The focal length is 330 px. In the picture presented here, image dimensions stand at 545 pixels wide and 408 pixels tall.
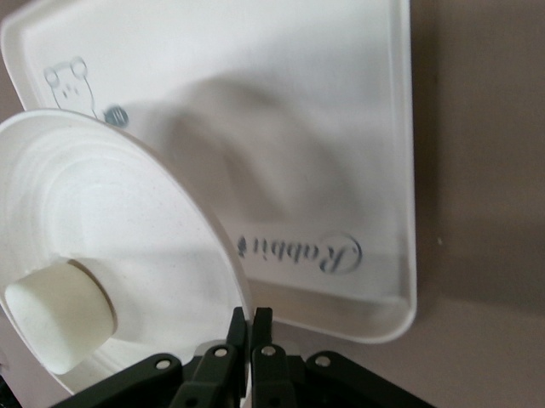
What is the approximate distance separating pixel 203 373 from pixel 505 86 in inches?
5.79

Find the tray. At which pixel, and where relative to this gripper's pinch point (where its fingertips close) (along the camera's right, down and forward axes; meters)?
[299,128], offset (0.023, -0.099, 0.006)

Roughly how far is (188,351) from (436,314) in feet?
0.473

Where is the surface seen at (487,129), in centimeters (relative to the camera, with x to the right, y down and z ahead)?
(8.4, -3.0, 13.0)

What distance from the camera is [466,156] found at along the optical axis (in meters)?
0.137

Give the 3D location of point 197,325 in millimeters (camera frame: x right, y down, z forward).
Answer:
(-45, 70, 191)

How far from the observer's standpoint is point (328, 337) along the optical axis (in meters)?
0.221

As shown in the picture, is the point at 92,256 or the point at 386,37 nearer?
the point at 386,37

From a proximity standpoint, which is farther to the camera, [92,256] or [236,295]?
[92,256]

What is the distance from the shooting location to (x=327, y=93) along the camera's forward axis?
0.155m

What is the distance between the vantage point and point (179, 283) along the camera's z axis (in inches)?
7.35

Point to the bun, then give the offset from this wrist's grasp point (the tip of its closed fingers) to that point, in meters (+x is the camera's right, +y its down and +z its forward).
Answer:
(60, 327), offset (-0.114, 0.012, 0.027)

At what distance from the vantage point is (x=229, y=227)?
222mm

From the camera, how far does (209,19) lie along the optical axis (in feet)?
0.565

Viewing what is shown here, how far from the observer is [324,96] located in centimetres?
15.7

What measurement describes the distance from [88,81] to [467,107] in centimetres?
24.5

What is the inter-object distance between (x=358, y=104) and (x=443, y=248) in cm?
8.0

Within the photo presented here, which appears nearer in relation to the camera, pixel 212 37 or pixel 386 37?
pixel 386 37

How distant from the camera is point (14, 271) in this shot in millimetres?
224
